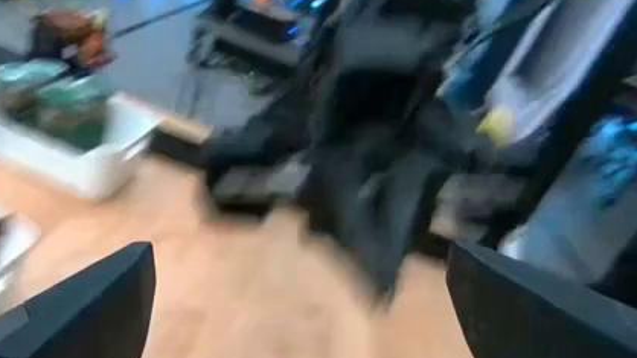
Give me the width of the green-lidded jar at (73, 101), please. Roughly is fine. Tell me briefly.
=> For the green-lidded jar at (73, 101), the width is 8 cm.
